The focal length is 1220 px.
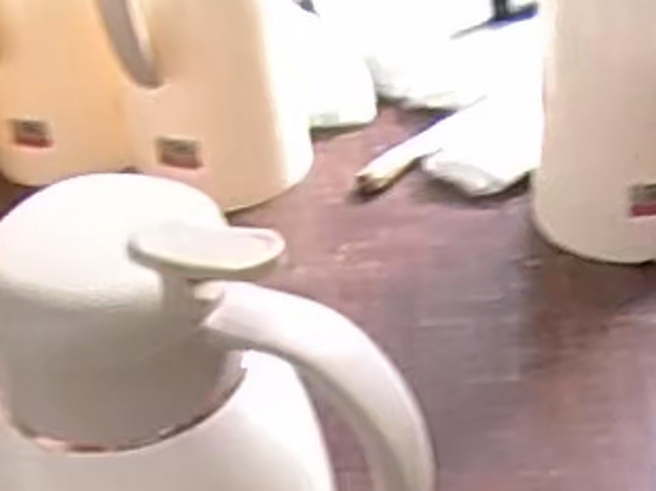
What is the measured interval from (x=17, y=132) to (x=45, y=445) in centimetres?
54.1

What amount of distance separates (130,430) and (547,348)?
38.6 cm

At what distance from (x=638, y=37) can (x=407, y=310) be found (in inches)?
8.63

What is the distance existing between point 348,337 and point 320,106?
1.848 ft

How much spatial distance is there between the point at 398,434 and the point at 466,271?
41.1cm

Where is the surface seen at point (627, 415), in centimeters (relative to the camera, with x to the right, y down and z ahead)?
(16.9, 9.6, 68.7)

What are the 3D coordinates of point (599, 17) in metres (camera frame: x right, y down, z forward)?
(0.167, -0.140, 0.757)

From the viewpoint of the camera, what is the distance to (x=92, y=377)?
0.398m

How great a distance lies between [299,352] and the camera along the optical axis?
1.285 feet

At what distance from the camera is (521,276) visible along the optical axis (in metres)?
0.795

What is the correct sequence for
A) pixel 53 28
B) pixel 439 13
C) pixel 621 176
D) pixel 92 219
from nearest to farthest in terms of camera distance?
1. pixel 92 219
2. pixel 621 176
3. pixel 53 28
4. pixel 439 13

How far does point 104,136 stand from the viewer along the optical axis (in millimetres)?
893

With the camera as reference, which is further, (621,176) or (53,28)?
(53,28)

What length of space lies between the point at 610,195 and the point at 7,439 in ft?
1.569

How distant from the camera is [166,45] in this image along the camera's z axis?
82.9 centimetres

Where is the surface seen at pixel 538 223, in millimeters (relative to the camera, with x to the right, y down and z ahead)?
(143, -15, 833)

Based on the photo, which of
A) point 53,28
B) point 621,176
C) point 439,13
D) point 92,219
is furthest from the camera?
point 439,13

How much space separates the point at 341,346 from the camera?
395 millimetres

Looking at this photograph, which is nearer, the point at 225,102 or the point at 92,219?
the point at 92,219

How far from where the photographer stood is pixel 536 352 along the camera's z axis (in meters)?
0.739

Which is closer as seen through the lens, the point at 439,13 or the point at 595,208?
the point at 595,208

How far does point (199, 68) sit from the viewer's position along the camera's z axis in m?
0.837

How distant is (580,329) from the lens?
0.752 metres
